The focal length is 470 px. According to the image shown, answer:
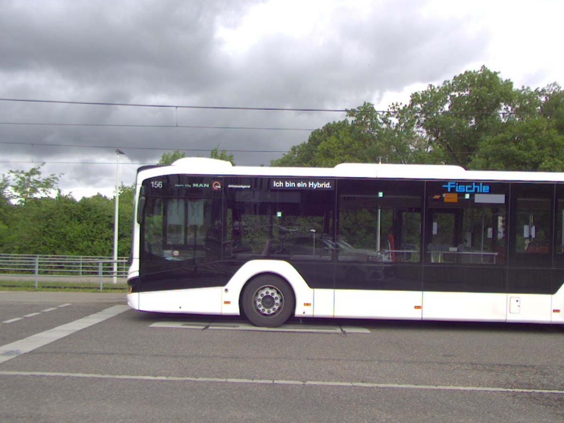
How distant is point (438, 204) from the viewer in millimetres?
9508

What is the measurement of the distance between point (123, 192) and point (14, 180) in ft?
49.2

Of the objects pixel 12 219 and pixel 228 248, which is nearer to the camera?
pixel 228 248

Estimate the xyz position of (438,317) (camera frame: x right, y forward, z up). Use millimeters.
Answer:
(2872, 8593, -1861)

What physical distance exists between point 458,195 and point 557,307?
2.59m

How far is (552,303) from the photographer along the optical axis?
8.54 metres

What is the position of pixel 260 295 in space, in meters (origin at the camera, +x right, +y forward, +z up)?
(-0.40, 8.70, -1.49)

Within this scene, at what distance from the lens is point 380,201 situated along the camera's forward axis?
10.7m

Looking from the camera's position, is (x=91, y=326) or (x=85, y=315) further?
(x=85, y=315)

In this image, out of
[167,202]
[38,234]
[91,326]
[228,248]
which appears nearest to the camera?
[91,326]

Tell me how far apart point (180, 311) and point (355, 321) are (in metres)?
3.37

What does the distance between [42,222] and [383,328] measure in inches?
1014

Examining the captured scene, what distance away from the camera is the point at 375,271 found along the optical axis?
8668 millimetres

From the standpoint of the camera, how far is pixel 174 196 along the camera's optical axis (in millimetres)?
8844

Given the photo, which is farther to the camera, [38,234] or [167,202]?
[38,234]

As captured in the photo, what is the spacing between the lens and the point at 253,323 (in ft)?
28.7

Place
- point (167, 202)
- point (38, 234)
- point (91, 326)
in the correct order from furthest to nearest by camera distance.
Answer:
point (38, 234)
point (167, 202)
point (91, 326)

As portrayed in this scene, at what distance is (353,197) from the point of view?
421 inches

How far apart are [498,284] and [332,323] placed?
3.12 metres

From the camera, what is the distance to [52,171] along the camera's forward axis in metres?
37.4

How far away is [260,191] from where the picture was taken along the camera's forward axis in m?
8.78

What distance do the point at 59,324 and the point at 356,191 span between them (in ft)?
19.0

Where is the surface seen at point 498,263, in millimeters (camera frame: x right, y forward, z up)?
(3938, 8580, -920)
